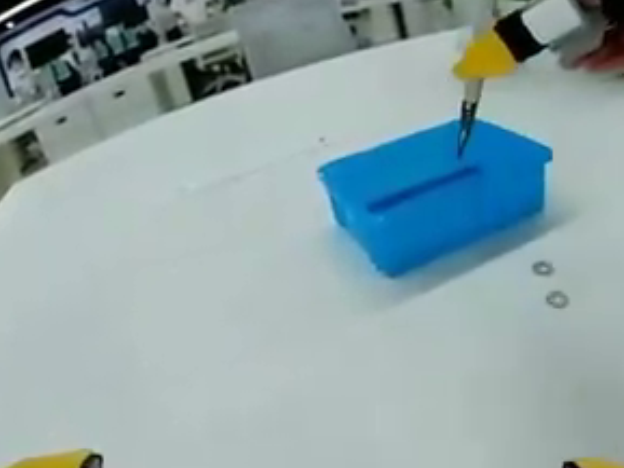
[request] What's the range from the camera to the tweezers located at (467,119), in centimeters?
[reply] It's about 28.2 centimeters away.
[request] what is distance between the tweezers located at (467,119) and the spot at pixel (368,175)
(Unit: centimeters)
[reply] approx 13.6 centimeters
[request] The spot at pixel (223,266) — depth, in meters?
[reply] 0.402 meters.
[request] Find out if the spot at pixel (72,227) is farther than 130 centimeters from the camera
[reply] no
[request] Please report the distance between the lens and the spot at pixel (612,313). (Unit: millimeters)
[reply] It's 239 millimeters away.
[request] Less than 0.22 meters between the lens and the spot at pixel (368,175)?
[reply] no
